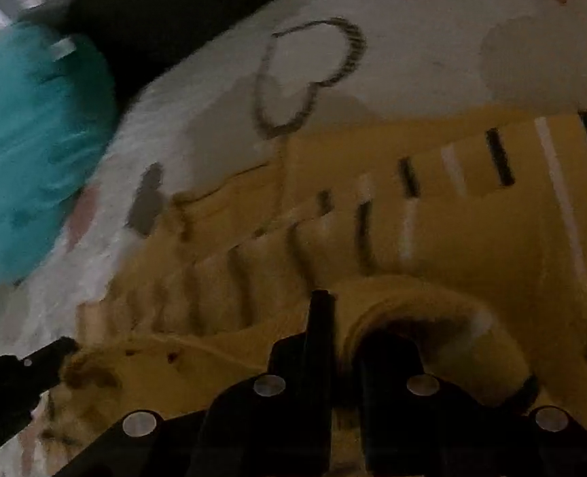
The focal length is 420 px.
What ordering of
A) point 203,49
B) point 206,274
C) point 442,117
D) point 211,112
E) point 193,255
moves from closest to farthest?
point 442,117 < point 206,274 < point 193,255 < point 211,112 < point 203,49

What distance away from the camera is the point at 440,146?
17.3cm

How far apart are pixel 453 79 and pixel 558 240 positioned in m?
0.118

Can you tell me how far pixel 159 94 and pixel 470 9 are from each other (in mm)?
366

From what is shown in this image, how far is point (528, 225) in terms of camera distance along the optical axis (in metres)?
0.141

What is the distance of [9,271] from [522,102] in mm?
635

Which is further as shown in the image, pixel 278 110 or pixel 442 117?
pixel 278 110

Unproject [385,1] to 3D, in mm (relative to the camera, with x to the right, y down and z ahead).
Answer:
(65, -173, 266)

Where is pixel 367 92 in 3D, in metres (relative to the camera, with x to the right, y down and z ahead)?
(0.046, -0.091, 0.246)

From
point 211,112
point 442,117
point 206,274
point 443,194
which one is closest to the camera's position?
point 443,194

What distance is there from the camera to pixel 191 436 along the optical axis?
7.2 centimetres

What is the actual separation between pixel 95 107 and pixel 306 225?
0.386 meters

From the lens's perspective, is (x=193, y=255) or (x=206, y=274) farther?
(x=193, y=255)

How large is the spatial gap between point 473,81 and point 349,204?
0.100 metres

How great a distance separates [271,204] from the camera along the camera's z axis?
0.807ft

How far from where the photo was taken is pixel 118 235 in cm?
40.2

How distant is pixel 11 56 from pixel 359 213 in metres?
0.473

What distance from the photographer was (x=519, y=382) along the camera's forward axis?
11.6cm

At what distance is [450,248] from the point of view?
152 millimetres

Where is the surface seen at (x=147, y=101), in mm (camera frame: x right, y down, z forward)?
(-183, -163, 474)

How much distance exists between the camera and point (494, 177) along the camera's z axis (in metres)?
0.155

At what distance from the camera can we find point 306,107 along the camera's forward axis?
0.277 meters

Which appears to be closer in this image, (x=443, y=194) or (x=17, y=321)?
(x=443, y=194)
